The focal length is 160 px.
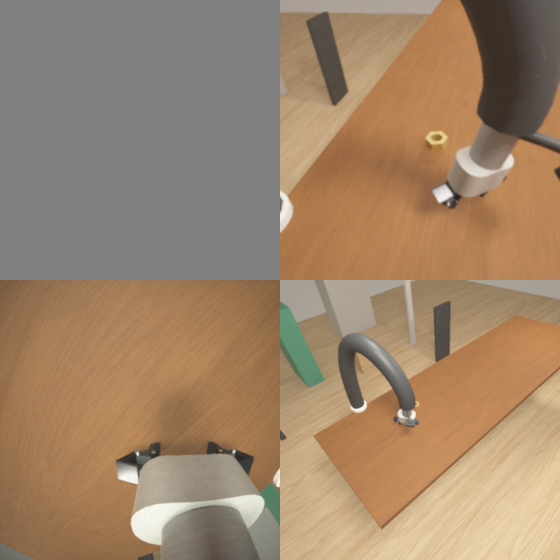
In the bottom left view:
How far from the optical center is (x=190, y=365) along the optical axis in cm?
12.8

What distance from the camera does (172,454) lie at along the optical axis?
175 mm

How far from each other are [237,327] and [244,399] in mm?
81

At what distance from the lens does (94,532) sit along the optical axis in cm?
27.9

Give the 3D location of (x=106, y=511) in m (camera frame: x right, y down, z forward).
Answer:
(-0.061, 0.156, 0.230)

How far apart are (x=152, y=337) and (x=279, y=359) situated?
16.0 cm

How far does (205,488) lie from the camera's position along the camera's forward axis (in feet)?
0.241

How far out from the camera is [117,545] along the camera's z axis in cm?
33.5

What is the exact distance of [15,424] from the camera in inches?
5.69

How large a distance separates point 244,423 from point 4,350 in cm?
28.7

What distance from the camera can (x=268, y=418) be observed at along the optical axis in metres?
0.163

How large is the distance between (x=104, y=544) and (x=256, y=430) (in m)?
0.457

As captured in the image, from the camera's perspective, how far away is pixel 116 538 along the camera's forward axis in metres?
0.304

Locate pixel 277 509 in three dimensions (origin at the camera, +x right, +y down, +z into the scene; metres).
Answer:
(1.653, 1.146, 1.134)

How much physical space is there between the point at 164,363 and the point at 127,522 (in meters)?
0.281

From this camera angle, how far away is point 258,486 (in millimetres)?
251

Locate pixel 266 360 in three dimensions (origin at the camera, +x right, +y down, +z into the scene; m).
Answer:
(0.143, -0.068, 0.125)

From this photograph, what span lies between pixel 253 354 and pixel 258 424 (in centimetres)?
9.8
